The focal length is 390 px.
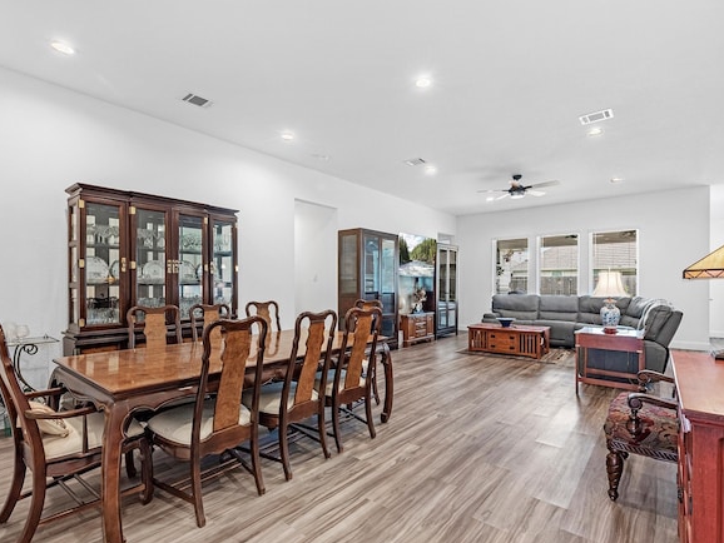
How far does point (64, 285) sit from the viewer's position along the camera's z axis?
12.1ft

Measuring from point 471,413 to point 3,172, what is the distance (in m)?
4.73

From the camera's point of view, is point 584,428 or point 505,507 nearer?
point 505,507

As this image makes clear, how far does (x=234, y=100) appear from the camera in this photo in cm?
393

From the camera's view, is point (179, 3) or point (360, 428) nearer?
point (179, 3)

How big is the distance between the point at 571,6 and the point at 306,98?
2313 mm

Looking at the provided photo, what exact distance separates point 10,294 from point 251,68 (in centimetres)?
286

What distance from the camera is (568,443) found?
3.05 meters

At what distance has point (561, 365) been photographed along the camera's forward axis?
581 cm

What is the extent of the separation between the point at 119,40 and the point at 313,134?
2.20 meters

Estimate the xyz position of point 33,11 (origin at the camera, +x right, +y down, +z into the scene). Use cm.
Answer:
(-222, -176, 267)

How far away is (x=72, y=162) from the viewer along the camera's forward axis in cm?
377

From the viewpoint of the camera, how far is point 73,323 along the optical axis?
352 centimetres

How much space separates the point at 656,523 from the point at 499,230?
8.21 metres

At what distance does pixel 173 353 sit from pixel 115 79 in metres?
2.59

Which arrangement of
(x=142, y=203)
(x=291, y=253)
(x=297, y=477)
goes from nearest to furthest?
(x=297, y=477) → (x=142, y=203) → (x=291, y=253)

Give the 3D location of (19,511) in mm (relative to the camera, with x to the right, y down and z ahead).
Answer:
(-1905, 1335, 2151)

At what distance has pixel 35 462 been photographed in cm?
176

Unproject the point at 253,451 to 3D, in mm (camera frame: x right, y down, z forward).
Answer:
(-659, 1094, 2350)

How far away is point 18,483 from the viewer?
2035 mm

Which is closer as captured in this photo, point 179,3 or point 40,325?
point 179,3

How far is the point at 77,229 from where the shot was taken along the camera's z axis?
346cm

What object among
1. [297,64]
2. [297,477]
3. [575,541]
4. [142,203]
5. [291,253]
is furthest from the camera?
[291,253]
